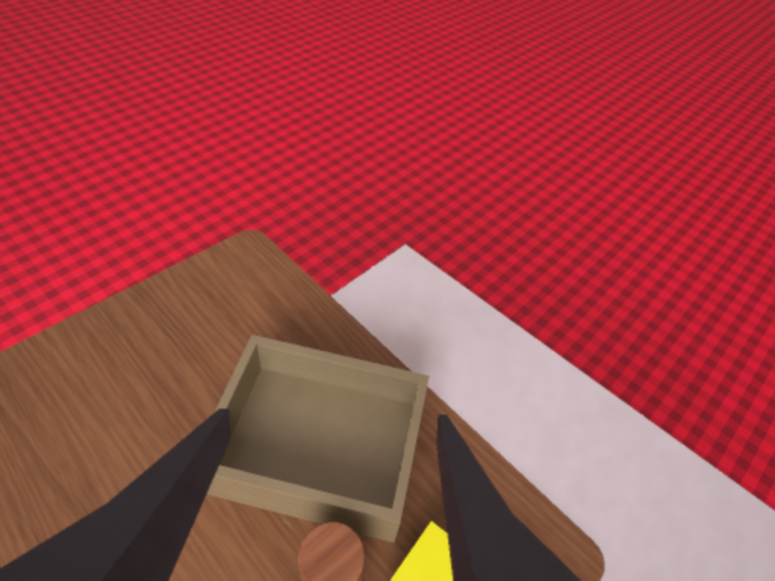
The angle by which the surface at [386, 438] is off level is 0 degrees.
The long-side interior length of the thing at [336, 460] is 11.9 cm.
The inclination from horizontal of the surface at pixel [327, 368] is 89 degrees.
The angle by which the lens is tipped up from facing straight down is 41 degrees.
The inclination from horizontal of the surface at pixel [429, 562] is 0 degrees.
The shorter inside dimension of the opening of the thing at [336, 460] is 9.1 cm.
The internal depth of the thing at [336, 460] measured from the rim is 3.4 cm.
